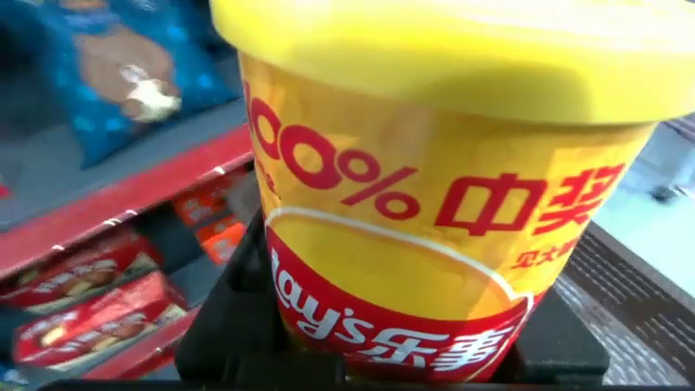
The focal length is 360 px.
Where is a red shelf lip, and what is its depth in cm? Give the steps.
Location: (85, 217)
Opposite edges: (115, 183), (130, 217)
Size in pixels = √((130 − 115)² + (217 − 183)²) = 37 px
True size ≈ 4.3 cm
Depth = focal length × true size ÷ size in pixels = 360 × 4.3 ÷ 37 = 41.8 cm
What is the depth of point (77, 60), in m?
0.386
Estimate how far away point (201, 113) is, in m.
0.466
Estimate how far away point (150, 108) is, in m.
0.411
